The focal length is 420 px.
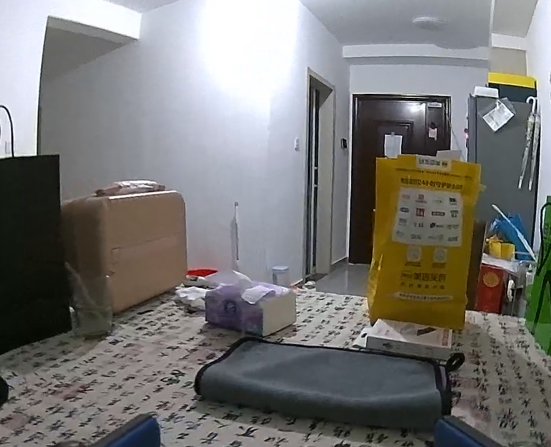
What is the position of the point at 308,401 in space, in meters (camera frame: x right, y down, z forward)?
(0.035, 0.191, 0.427)

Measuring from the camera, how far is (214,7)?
3.29 m

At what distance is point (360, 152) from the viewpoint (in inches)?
199.31

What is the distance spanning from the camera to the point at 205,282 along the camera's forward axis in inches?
39.99

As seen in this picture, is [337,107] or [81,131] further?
[337,107]

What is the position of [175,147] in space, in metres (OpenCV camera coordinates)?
(-0.832, -0.663, 3.483)

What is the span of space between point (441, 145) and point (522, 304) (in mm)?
3064

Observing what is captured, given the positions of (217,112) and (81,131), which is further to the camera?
(81,131)

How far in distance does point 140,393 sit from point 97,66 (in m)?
4.14

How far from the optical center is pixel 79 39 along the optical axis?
3.45 meters

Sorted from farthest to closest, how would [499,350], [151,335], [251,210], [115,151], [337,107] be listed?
[337,107], [115,151], [251,210], [151,335], [499,350]

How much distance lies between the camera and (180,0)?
3412 millimetres

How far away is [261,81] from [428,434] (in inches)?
121.82

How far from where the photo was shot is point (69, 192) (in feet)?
13.35

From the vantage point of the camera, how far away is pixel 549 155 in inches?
94.94

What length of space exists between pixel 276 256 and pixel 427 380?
296.3cm

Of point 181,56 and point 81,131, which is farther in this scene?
point 81,131

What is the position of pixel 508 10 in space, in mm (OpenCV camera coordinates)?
(1809, -1875, 2780)

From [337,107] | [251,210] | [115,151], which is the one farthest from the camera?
[337,107]

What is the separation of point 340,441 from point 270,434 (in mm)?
73

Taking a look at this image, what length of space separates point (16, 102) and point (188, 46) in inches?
58.78

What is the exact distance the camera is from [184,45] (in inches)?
134.16

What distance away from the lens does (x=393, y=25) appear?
3.98 m
